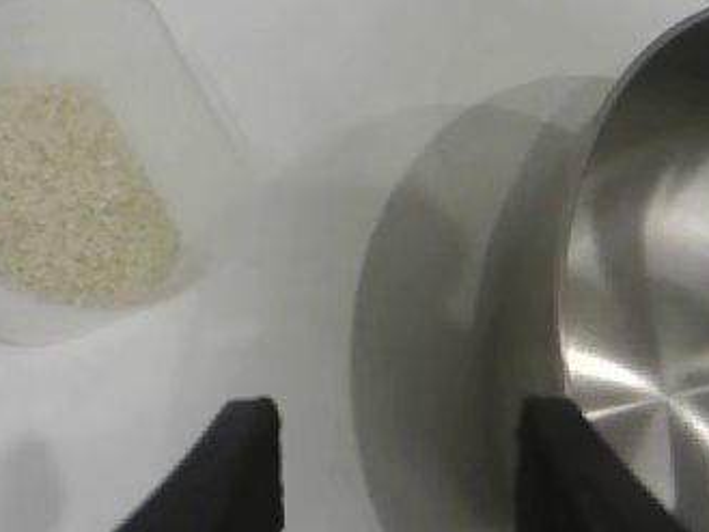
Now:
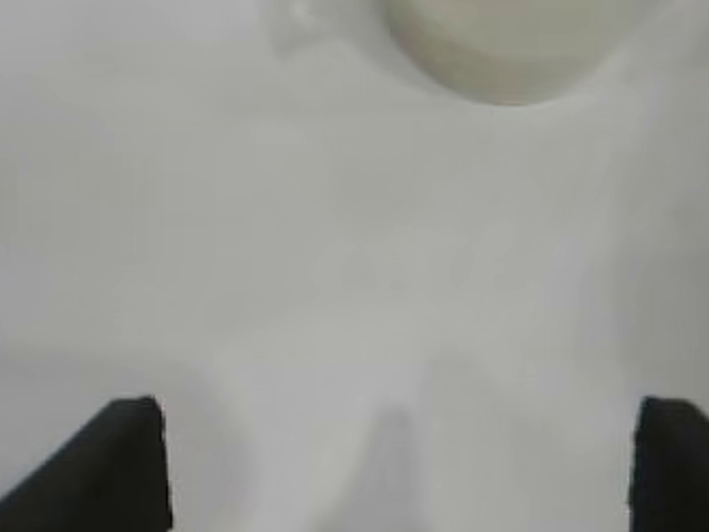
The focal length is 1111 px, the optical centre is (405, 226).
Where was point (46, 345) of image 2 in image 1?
out of view
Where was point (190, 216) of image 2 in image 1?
out of view
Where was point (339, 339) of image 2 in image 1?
out of view
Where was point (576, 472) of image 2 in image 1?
out of view
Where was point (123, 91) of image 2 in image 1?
out of view
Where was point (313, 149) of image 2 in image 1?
out of view
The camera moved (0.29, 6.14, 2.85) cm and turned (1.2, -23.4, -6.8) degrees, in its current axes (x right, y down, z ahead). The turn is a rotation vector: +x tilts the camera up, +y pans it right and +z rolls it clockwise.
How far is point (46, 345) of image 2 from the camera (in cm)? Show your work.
Same point in image 1: out of view, so can't triangulate
Depth by eye ≈ 24.2 cm
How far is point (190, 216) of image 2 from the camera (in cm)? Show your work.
Same point in image 1: out of view, so can't triangulate
Depth by eye ≈ 25.3 cm
